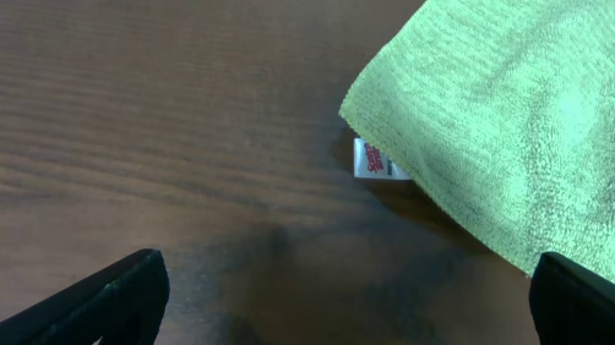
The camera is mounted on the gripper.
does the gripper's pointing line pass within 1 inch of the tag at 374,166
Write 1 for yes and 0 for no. 0
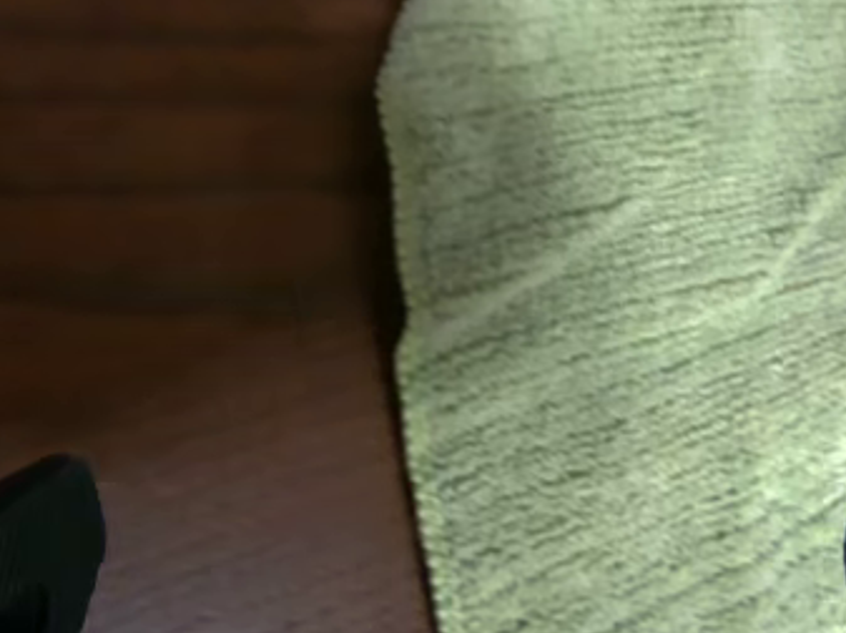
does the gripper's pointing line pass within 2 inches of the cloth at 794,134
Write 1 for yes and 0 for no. 0
